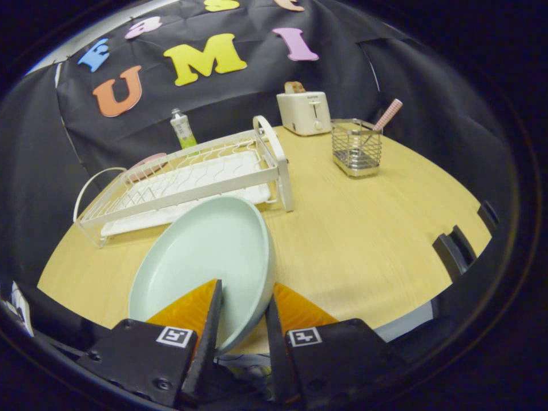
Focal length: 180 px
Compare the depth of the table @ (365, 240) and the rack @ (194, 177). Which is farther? The rack is more distant.
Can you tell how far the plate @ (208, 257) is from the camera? It's 17.8 cm away.
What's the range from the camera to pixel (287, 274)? I'd estimate 18.0 cm.
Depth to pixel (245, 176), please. I'd say 21.9 cm.
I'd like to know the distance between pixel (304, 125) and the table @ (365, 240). It comes to 45.8 cm.
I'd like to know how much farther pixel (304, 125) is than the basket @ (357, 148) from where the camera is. Roughly 22.4 cm farther from the camera.
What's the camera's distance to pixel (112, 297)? Its depth is about 15.0 cm.
